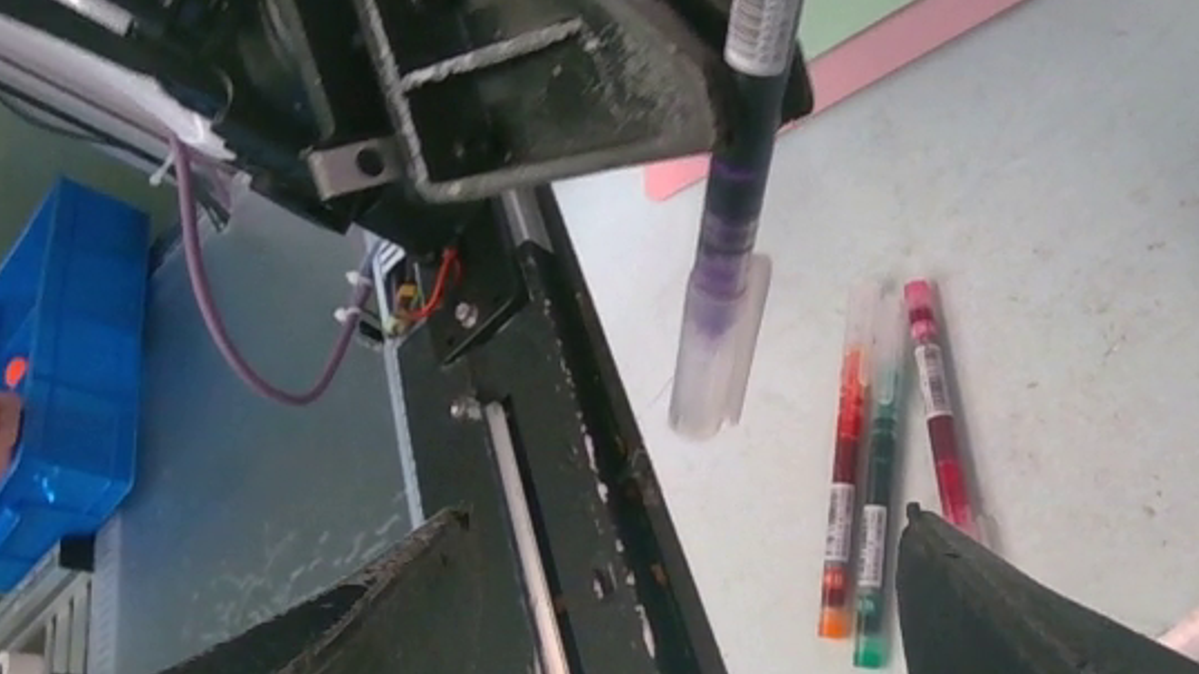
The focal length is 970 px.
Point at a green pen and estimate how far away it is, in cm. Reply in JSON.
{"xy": [889, 324], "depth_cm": 38.3}
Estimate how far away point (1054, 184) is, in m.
0.361
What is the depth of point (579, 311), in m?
0.531
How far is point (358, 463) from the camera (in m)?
0.584
